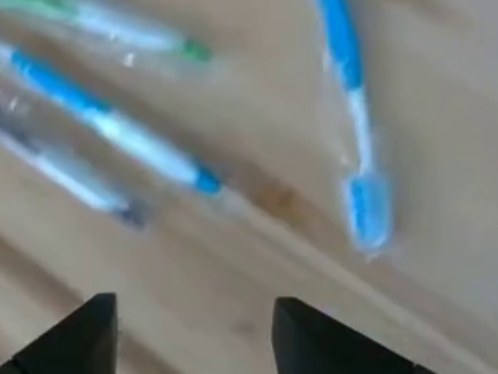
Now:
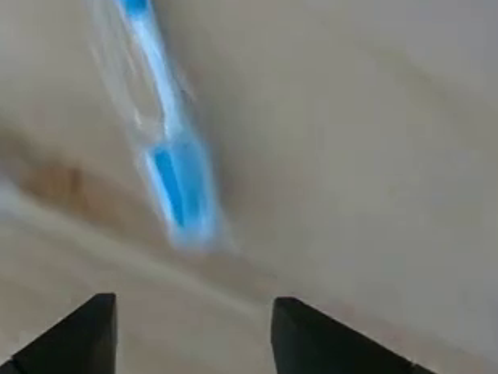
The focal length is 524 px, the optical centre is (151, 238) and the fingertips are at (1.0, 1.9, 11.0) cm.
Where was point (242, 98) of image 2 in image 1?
[422, 153]
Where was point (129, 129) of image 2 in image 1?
[336, 165]
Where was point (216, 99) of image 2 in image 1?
[403, 151]
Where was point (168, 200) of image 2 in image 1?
[355, 217]
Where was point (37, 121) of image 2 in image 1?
[269, 155]
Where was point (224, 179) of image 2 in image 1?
[399, 208]
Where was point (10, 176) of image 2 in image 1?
[243, 189]
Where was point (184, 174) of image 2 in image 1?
[370, 200]
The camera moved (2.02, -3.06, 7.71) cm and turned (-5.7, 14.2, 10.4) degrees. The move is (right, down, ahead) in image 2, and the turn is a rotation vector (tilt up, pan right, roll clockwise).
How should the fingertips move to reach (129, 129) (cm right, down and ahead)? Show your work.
In image 1: (336, 165)
Lens distortion: small
Corrected for the turn = (336, 165) rotated by (5.7, -14.2, -10.4) degrees = (182, 96)
Disparity in x = 182 - 129 = 53 px
Pixels from centre = 182 - 151 = 31 px
Depth = (focal length × move right - pixels from centre × move ahead) / disparity = (524 × 2.02 - 31 × 7.71) / 53 = (1058.48 - 239.01) / 53 = 819.47 / 53 = 15.5 cm
Right of the camera = (x - centre x) × depth / focal length = (129 - 151) × 15.5 / 524 = -0.7 cm
Down from the camera = (y - centre y) × depth / focal length = (129 - 238) × 15.5 / 524 = -3.2 cm
From the fingertips = (right, down, depth) - fingertips = (-0.7, -3.2, 15.5) - (1.0, 1.9, 11.0) = (-1.7, -5.1, 4.5) cm
Between the fingers? no
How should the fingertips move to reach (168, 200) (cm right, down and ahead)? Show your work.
In image 1: (355, 217)
Lens distortion: small
Corrected for the turn = (355, 217) rotated by (5.7, -14.2, -10.4) degrees = (207, 144)
Disparity in y = 144 - 200 = -56 px
Pixels from centre = 144 - 238 = -94 px
Depth = (focal length × move down - pixels from centre × move ahead) / disparity = (524 × (-3.06) - (-94) × 7.71) / (-56) = (-1603.44 - (-724.74)) / (-56) = -878.7 / (-56) = 15.7 cm
Right of the camera = (x - centre x) × depth / focal length = (168 - 151) × 15.7 / 524 = 0.5 cm
Down from the camera = (y - centre y) × depth / focal length = (200 - 238) × 15.7 / 524 = -1.1 cm
From the fingertips = (right, down, depth) - fingertips = (0.5, -1.1, 15.7) - (1.0, 1.9, 11.0) = (-0.5, -3.0, 4.7) cm
Between the fingers? no
